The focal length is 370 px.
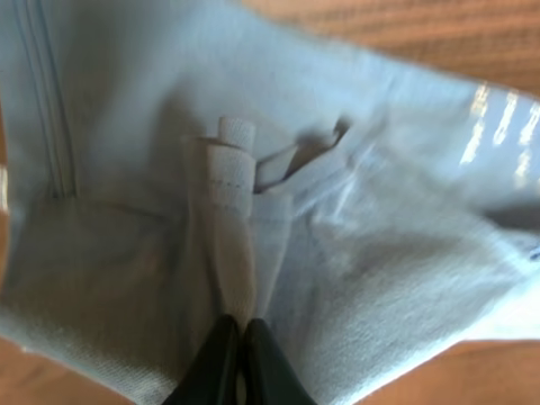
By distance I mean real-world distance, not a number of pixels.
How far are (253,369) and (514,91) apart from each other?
225 mm

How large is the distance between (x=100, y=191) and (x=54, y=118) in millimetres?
43

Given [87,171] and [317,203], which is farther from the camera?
[317,203]

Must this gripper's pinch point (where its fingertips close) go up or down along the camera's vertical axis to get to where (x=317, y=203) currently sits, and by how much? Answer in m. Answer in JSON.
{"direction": "up", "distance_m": 0.034}

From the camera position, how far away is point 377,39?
18.6 centimetres

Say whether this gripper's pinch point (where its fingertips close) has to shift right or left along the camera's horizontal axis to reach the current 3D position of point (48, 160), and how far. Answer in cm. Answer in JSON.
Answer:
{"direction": "left", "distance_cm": 10.7}

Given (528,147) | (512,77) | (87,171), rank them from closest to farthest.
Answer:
(87,171), (512,77), (528,147)

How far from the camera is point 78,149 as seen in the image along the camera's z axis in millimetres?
180

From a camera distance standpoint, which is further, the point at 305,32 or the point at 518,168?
the point at 518,168

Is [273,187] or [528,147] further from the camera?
[528,147]

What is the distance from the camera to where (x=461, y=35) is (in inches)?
7.58

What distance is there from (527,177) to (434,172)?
6.4 cm

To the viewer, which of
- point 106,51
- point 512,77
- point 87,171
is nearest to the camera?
point 106,51

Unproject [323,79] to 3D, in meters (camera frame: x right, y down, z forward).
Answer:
(0.027, -0.064, 0.191)

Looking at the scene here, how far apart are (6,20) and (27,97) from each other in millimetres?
33

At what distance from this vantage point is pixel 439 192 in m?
0.236

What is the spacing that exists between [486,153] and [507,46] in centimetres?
6.1

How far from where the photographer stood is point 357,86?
19.7 cm

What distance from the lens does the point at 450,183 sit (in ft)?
0.773

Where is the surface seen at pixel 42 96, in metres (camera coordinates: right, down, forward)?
(-0.110, -0.051, 0.168)

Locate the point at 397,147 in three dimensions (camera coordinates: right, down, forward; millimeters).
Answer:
(74, -32, 218)

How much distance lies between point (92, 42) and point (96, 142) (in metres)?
0.047

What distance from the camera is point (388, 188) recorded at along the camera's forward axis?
226mm

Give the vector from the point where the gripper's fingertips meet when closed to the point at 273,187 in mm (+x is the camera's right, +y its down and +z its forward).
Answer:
(10, -43, 116)

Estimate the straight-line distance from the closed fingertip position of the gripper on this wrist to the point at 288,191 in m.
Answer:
0.127

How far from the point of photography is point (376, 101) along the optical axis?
0.203 m

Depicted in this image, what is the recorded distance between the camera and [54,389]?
28.5 cm
